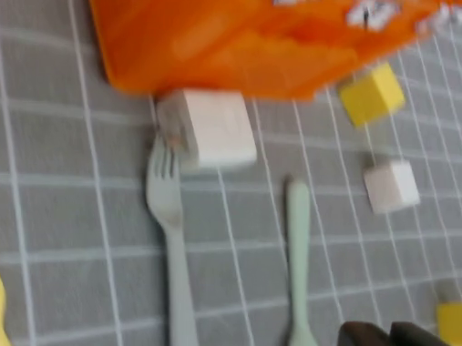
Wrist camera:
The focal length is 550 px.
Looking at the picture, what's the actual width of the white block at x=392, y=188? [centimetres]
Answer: Roughly 4.3 centimetres.
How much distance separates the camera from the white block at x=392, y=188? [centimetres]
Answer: 48.8 centimetres.
